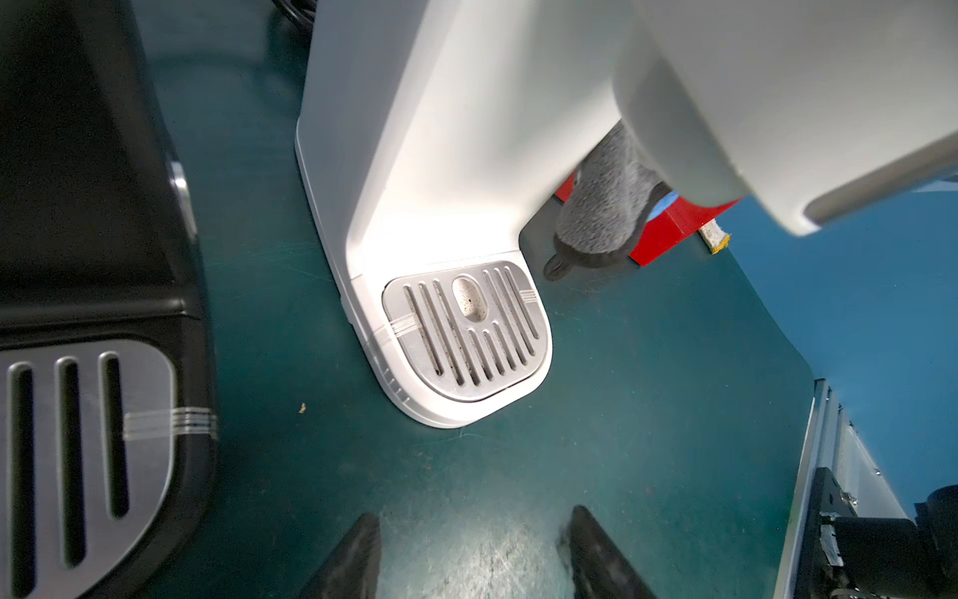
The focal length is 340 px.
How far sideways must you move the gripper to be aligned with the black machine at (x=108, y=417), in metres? 0.112 to the left
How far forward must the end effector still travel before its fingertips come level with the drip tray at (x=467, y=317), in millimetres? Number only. 96
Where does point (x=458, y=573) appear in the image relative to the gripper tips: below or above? below
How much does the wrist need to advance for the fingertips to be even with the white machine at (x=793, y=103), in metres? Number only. 0.009
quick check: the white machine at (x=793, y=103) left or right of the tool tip right
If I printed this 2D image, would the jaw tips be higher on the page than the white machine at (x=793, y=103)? no
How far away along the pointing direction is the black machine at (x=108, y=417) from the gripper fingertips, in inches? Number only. 0.6
